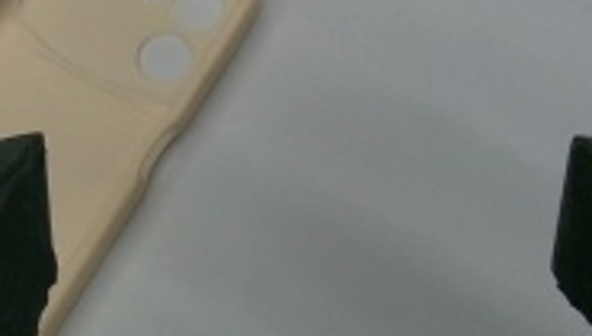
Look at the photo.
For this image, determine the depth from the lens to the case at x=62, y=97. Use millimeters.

215

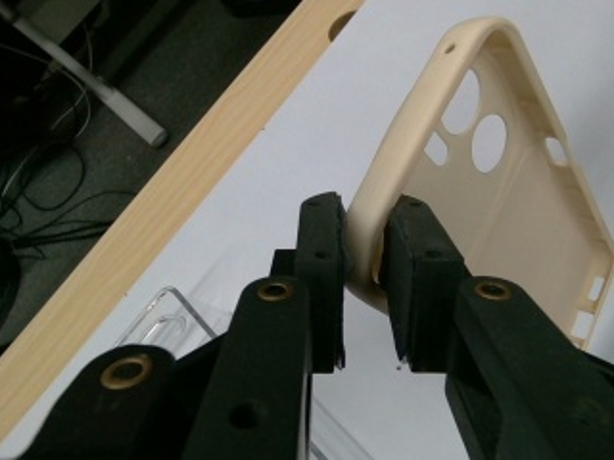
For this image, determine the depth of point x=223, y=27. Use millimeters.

1469

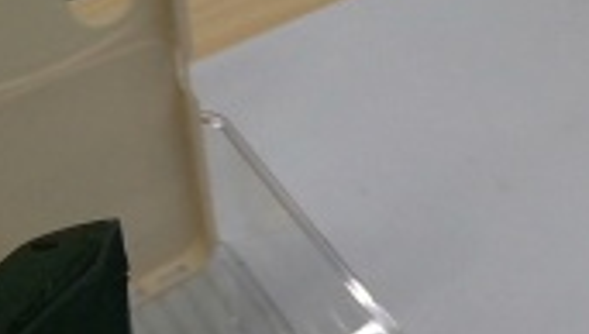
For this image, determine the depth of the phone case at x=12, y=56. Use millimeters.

203

